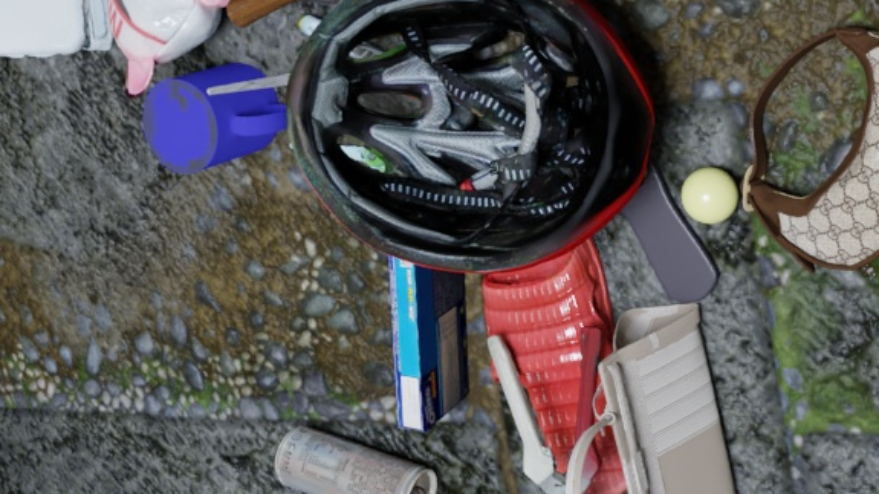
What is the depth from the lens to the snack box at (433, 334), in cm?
111.2
